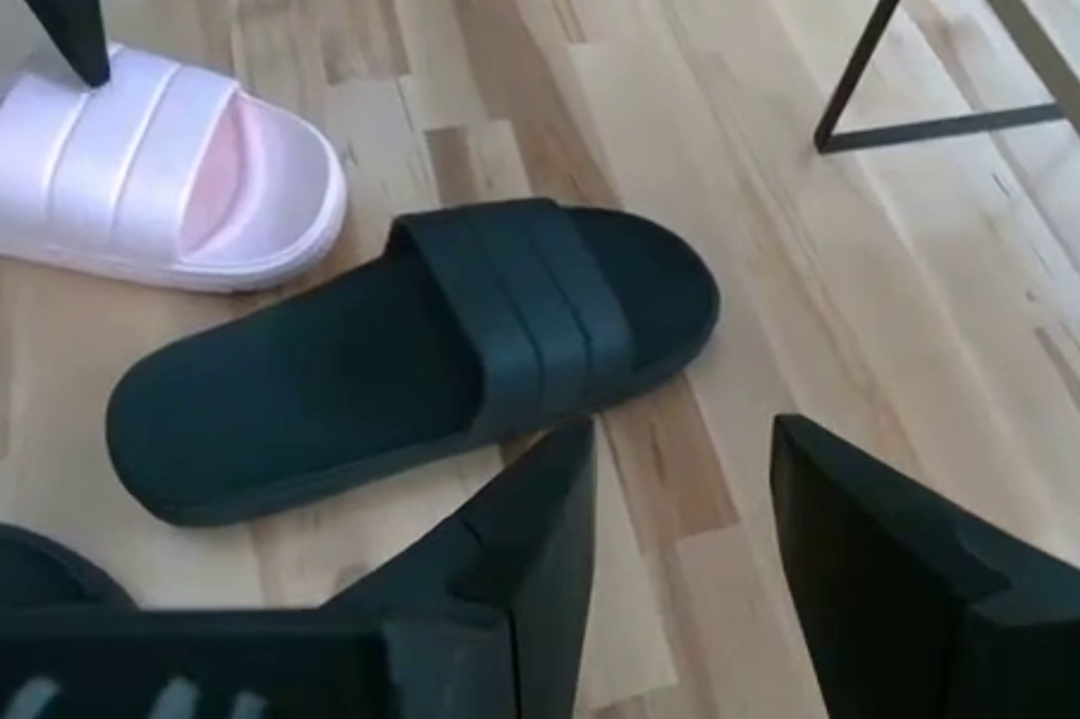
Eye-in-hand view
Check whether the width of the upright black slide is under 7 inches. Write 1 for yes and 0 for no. 1
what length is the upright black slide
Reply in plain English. I'd put the upright black slide at 9.4 inches.
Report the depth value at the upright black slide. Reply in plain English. About 12.0 inches.
